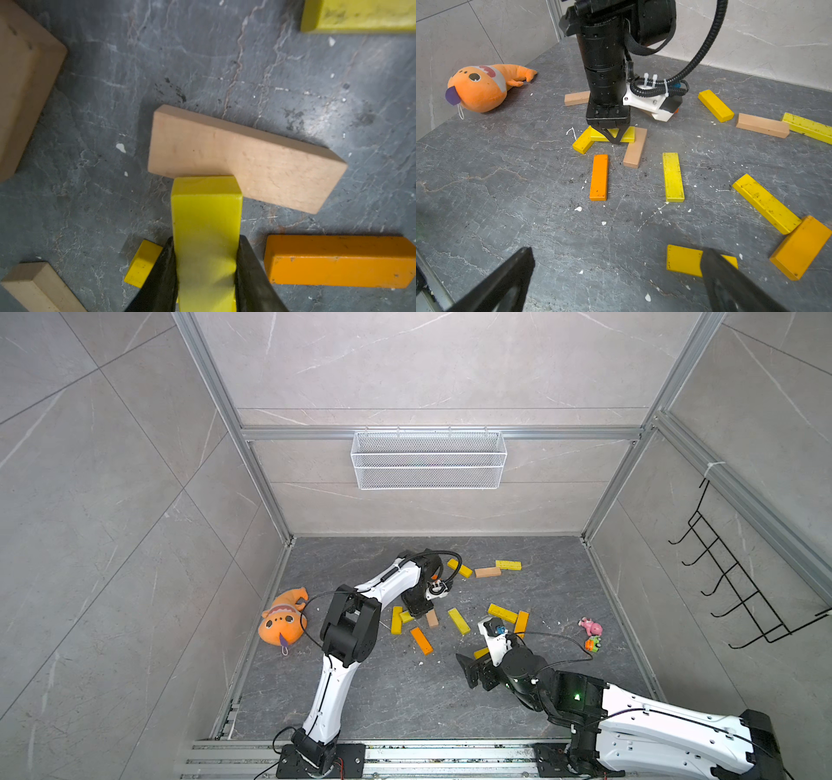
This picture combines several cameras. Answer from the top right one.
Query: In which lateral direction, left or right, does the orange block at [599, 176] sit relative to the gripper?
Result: Left
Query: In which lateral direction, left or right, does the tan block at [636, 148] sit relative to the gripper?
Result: Right
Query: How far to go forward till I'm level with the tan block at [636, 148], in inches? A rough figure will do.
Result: Approx. 10 in
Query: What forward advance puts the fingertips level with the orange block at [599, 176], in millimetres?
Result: Approx. 213 mm
